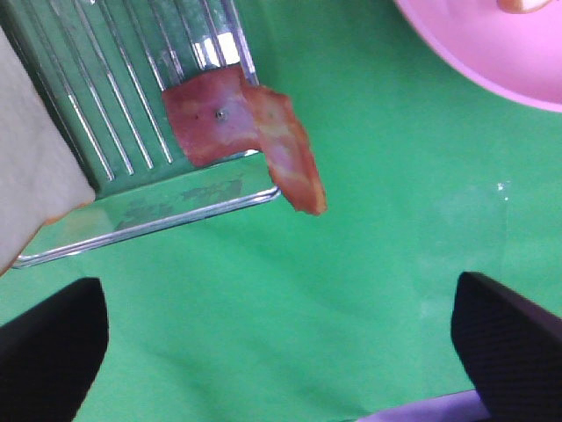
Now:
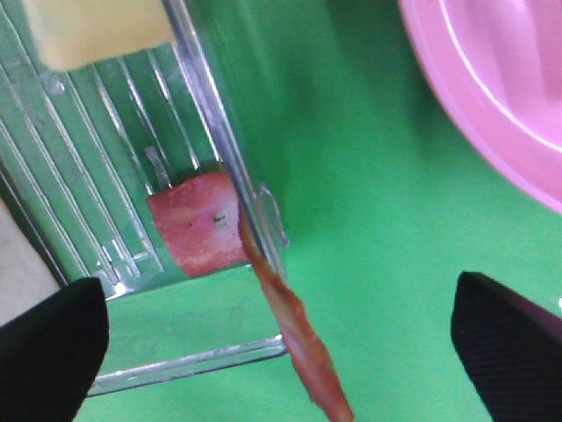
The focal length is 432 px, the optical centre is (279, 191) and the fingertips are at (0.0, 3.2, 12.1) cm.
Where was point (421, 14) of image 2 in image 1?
out of view
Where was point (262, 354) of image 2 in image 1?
[258, 202]
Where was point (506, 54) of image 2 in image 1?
out of view
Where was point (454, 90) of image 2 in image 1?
out of view
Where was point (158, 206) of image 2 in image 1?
[170, 99]
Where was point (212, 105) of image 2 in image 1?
out of view
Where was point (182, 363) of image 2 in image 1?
[194, 213]
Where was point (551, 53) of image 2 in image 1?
out of view
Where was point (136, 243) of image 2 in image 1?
[150, 138]
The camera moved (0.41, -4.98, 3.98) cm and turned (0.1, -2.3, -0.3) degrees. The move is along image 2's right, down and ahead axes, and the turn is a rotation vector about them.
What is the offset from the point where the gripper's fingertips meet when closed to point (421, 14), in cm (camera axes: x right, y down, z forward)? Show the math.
In image 1: out of view, so can't triangulate
Depth by eye ~ 12.3 cm
Right of the camera = (x - centre x) * depth / focal length = (421 - 279) * 12.3 / 432 = 4.0 cm
Down from the camera = (y - centre y) * depth / focal length = (14 - 191) * 12.3 / 432 = -5.0 cm
From the fingertips = (right, down, depth) - fingertips = (4.0, -5.0, 12.3) - (0.0, 3.2, 12.1) = (4.0, -8.2, 0.2) cm
Between the fingers? no
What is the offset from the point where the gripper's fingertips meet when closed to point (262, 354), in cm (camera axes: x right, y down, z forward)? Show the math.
In image 1: (258, 202)
Lens distortion: small
Without the rotation = (258, 202) rotated by (-0.1, 2.3, 0.3) degrees = (275, 203)
Shift in y = 203 - 354 = -151 px
Pixels from centre = 203 - 191 = 12 px
Depth = (focal length * move down - pixels from centre * move ahead) / shift = (432 * (-4.98) - 12 * 3.98) / (-151) = (-2151.36 - 47.76) / (-151) = -2199.12 / (-151) = 14.6 cm
Right of the camera = (x - centre x) * depth / focal length = (262 - 279) * 14.6 / 432 = -0.6 cm
Down from the camera = (y - centre y) * depth / focal length = (354 - 191) * 14.6 / 432 = 5.5 cm
From the fingertips = (right, down, depth) - fingertips = (-0.6, 5.5, 14.6) - (0.0, 3.2, 12.1) = (-0.6, 2.3, 2.5) cm
Between the fingers? no
